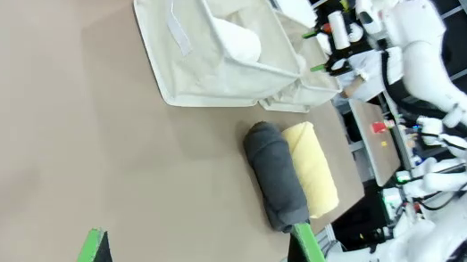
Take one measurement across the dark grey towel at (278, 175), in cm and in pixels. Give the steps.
True size ≈ 6.9 cm
Edge pixels: (258, 182), (294, 170)
Size in pixels = √((294 - 258)² + (182 - 170)²) = 38 px
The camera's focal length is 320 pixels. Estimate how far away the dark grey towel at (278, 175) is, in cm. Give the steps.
Depth = focal length × true size / size in pixels = 320 × 6.9 / 38 = 58.1 cm
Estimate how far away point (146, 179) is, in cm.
42.8
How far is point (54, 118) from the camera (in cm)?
36.2
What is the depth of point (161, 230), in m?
0.413
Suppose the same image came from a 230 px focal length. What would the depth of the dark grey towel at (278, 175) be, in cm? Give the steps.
Depth = focal length × true size / size in pixels = 230 × 6.9 / 38 = 41.8 cm
